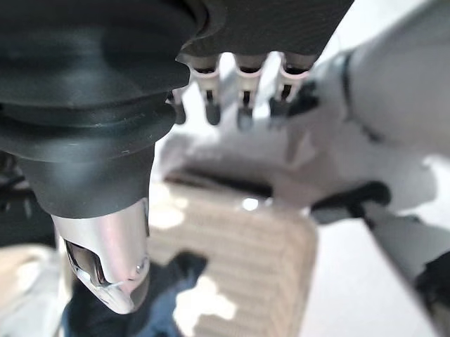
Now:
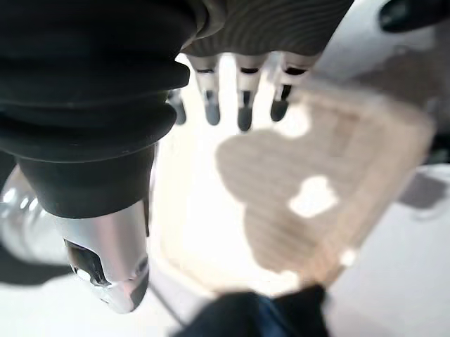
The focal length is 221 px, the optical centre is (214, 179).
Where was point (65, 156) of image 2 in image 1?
on the gripper
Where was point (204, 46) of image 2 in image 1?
on the gripper
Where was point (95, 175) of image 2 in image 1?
on the gripper
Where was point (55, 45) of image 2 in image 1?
on the gripper
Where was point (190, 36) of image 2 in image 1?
on the gripper
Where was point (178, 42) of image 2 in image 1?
on the gripper
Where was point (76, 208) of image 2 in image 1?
on the gripper
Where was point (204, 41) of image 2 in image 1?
on the gripper
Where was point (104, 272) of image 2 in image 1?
on the gripper
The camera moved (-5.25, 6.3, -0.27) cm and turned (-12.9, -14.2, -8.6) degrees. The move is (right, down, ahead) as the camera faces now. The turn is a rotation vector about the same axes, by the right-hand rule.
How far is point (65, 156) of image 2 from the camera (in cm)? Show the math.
In image 1: it moves with the camera, so can't triangulate
Depth by eye ≈ 5.2 cm
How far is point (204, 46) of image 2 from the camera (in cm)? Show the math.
In image 1: it moves with the camera, so can't triangulate
Depth by eye ≈ 9.5 cm
